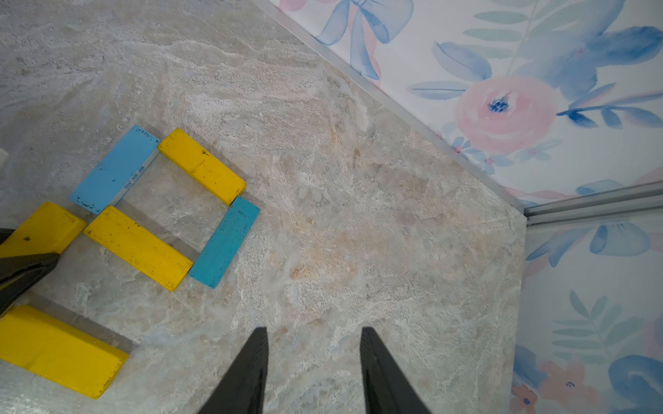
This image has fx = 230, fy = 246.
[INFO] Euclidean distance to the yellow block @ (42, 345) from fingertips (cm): 24
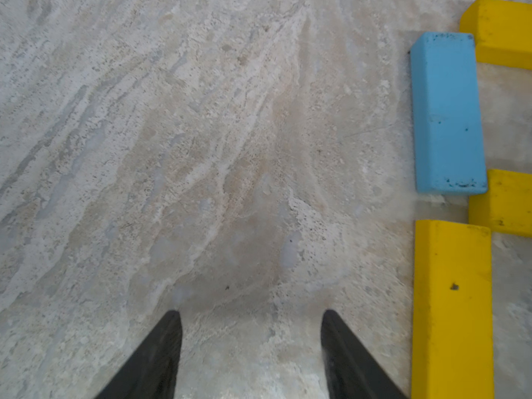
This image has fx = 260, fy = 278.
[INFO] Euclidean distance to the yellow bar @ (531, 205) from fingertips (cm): 15
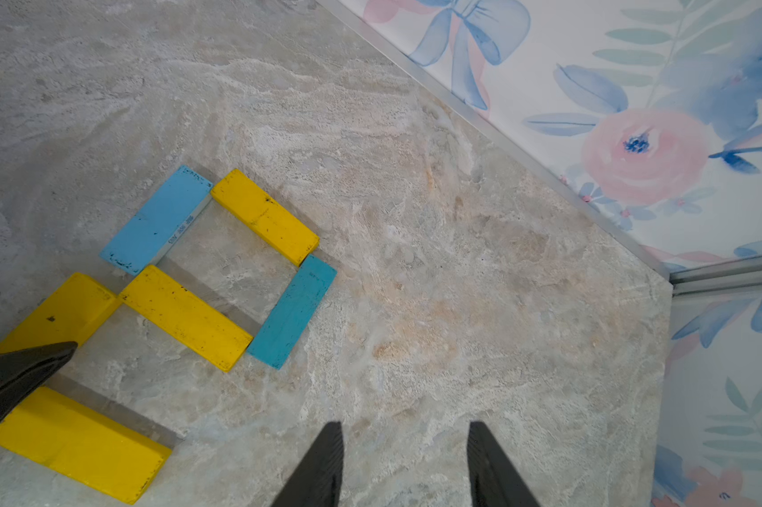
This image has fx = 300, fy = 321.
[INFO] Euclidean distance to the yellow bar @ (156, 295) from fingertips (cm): 23
